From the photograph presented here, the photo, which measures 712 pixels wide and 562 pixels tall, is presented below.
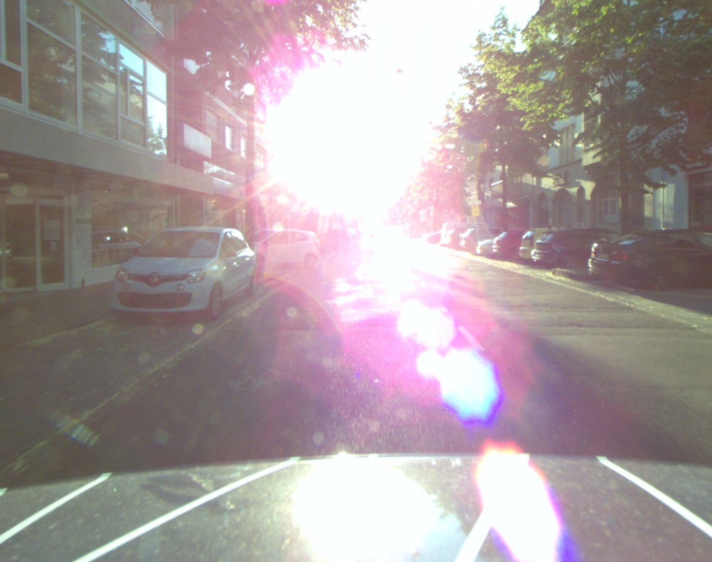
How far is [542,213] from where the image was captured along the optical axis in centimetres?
3239

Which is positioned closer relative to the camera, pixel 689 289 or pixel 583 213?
pixel 689 289

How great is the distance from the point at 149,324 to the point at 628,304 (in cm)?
942

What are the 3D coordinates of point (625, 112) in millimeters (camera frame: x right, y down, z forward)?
(6796, -4224, 10518)

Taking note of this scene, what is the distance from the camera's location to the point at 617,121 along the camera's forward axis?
38.2 feet

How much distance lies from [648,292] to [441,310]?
521cm

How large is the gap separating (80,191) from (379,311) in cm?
757

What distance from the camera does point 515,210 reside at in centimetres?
3729

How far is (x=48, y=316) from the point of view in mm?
8326

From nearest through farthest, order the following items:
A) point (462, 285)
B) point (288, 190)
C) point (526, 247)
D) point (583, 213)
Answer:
1. point (462, 285)
2. point (526, 247)
3. point (583, 213)
4. point (288, 190)

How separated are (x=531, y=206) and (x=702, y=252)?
2502cm

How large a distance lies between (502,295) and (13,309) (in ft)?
33.3

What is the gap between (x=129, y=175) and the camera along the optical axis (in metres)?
9.96

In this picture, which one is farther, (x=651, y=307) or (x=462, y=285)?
(x=462, y=285)

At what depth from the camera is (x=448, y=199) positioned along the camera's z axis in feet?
146

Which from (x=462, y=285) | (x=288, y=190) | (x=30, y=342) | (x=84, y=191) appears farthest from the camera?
(x=288, y=190)

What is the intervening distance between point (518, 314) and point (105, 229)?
45.0 ft

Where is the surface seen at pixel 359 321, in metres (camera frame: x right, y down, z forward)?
(0.09, 0.68, 7.93)

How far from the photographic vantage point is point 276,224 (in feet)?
103

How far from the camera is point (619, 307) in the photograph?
9.06 m

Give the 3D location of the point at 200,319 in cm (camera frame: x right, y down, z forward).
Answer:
(-243, 57, 726)

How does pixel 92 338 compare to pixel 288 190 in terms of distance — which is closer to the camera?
pixel 92 338

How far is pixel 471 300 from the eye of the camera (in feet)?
32.5
